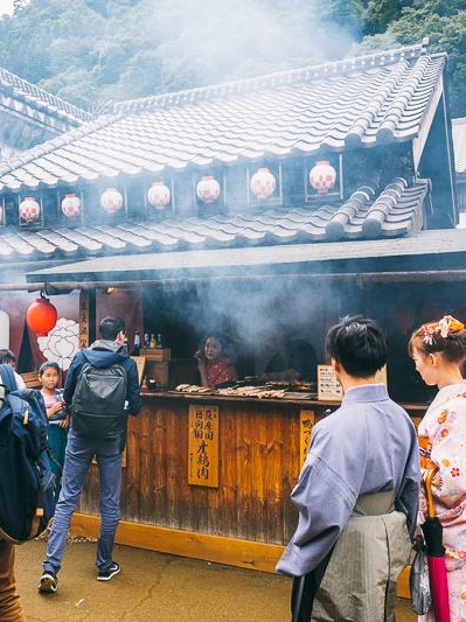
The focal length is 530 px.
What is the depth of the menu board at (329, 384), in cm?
518.0
